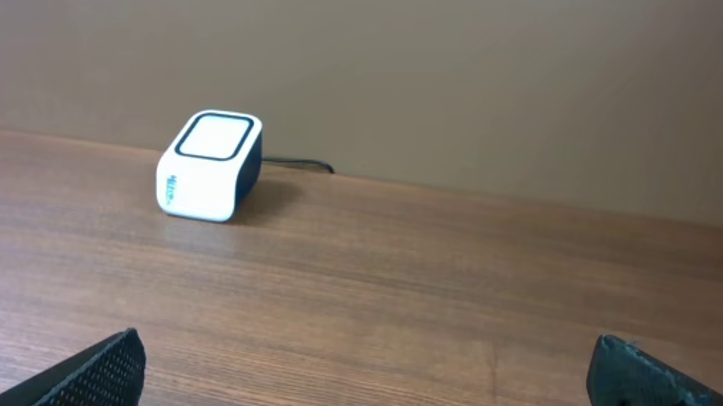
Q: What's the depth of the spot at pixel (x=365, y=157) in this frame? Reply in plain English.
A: Roughly 624 millimeters from the viewpoint.
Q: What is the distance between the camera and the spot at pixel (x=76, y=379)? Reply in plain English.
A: Somewhere near 75 millimeters.
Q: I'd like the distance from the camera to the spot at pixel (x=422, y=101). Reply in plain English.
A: Close to 575 millimeters.
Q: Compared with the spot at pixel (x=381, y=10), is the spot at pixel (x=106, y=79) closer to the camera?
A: Nope.
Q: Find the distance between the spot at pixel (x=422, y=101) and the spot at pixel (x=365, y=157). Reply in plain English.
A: About 108 millimeters apart.
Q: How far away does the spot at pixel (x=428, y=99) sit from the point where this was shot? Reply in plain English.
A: Roughly 573 millimeters.
